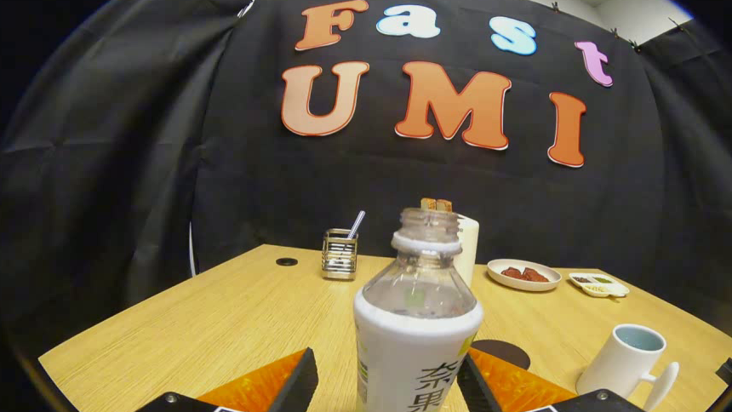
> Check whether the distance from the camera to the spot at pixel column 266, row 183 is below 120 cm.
yes
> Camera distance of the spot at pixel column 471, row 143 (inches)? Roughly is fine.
about 30 in
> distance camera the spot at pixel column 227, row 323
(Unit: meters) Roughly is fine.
about 0.33 m
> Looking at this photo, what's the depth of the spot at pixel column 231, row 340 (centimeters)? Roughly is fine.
about 29 cm
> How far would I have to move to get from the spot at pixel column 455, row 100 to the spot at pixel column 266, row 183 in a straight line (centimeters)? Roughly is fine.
about 66 cm
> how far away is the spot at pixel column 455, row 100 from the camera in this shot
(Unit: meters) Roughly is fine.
about 0.76 m
